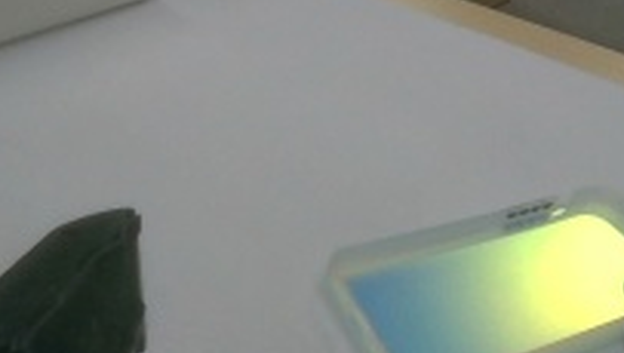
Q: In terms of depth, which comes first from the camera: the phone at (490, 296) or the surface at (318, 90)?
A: The phone at (490, 296)
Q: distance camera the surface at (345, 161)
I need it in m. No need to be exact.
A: 0.34 m
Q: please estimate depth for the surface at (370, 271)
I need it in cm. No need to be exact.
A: 28 cm
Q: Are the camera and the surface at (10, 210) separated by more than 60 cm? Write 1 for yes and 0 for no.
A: 0
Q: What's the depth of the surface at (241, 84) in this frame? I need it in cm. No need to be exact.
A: 40 cm
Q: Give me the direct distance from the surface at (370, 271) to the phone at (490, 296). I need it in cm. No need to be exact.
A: 5 cm
